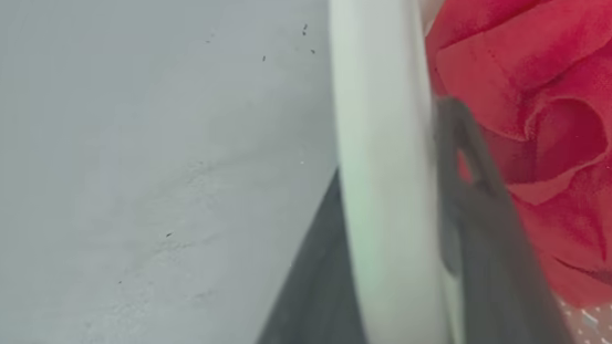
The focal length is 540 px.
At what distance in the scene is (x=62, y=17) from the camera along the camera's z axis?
0.299 m

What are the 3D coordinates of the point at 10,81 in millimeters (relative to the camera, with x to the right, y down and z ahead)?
(-147, -47, 306)

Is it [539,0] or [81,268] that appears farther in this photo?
[81,268]

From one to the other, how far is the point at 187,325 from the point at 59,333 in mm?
64

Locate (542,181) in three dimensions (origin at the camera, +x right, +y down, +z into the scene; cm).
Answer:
(8.2, 0.5, 18.2)

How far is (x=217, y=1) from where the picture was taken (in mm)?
289

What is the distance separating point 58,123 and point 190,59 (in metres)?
0.072

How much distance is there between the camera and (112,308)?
1.023 feet

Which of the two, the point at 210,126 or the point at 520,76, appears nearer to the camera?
the point at 520,76

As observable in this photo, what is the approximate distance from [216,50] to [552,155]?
18.2cm

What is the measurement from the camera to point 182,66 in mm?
296

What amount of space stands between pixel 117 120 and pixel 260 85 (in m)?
0.073

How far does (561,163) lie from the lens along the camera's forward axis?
0.181 meters

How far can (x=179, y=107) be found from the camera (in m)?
0.298

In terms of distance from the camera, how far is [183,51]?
0.295 m

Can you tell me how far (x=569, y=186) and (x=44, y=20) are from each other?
0.875 ft

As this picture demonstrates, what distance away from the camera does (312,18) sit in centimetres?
28.0

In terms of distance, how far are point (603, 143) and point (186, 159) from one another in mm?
204

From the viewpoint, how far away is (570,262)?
195 millimetres

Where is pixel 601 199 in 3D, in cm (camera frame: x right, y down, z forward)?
(10.7, 1.2, 18.5)
